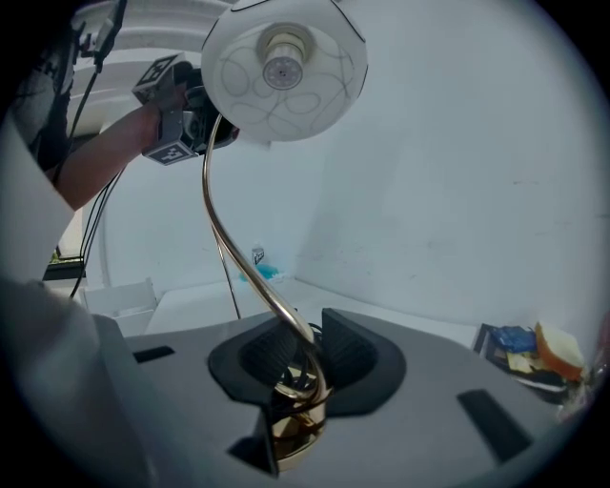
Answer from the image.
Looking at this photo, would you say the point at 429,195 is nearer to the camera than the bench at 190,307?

Yes.

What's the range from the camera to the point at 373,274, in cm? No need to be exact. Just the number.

41

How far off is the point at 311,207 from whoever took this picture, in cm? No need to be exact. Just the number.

59

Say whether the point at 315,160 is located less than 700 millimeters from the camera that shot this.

Yes.

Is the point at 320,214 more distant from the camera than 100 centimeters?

No.

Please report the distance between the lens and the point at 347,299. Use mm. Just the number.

457

